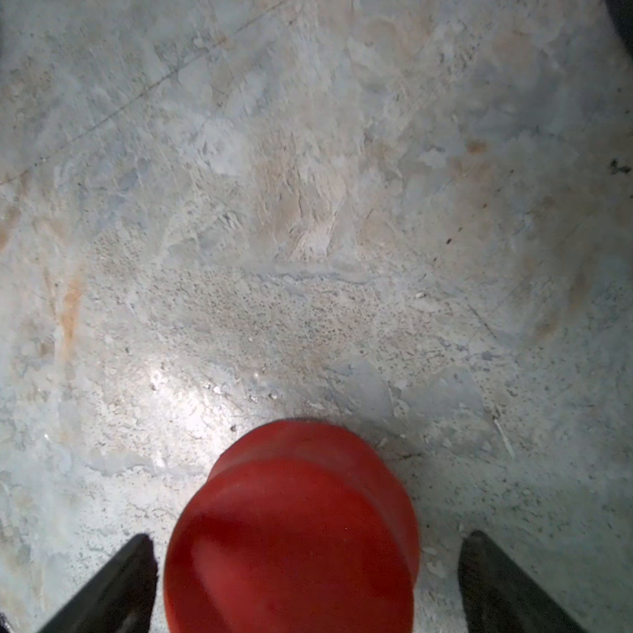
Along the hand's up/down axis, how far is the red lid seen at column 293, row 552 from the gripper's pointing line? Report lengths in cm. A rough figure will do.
1 cm up
